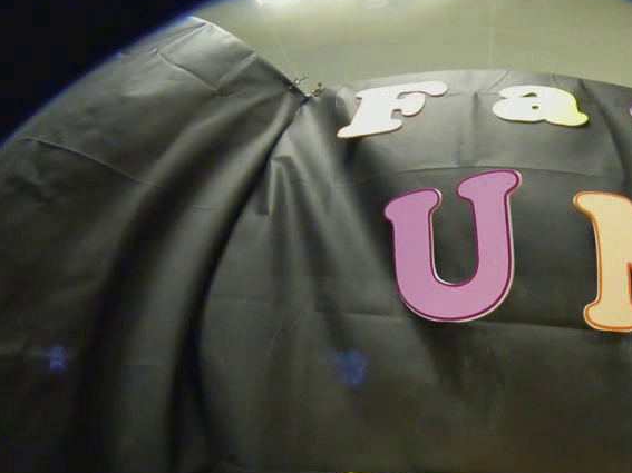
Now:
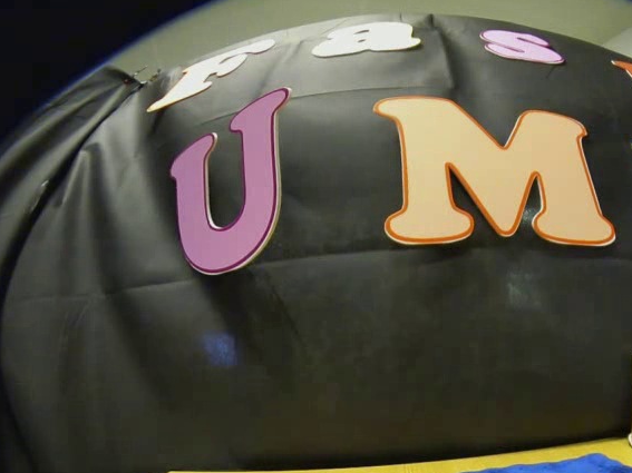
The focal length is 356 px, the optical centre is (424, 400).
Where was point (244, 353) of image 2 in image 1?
[448, 388]
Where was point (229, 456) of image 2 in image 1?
[410, 468]
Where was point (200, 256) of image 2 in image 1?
[423, 303]
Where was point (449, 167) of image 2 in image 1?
[630, 266]
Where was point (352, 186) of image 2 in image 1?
[555, 268]
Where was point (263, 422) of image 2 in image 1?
[456, 445]
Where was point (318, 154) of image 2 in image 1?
[529, 233]
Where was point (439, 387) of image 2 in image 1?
[599, 437]
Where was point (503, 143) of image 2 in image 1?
out of view
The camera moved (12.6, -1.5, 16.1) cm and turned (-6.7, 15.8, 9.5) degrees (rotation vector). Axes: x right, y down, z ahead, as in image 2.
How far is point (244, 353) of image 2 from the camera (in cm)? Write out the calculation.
In image 1: (448, 388)
Lens distortion: too large to triangulate
Depth: about 46.3 cm
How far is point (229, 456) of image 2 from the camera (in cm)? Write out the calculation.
In image 1: (410, 468)
Lens distortion: too large to triangulate
Depth: about 50.0 cm
